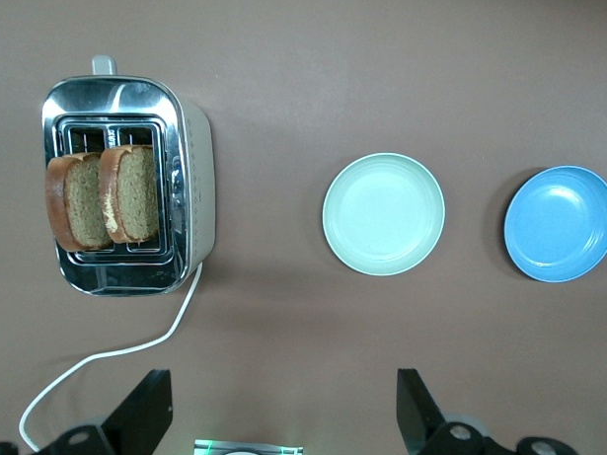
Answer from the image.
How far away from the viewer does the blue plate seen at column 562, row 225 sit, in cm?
64.2 cm
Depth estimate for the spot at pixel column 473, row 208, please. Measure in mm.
637 mm
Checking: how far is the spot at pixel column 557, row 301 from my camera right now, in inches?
26.4 in
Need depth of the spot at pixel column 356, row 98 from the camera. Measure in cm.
60.0 cm
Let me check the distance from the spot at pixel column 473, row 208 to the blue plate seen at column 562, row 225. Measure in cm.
16.0 cm
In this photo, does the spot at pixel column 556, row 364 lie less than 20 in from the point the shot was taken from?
no
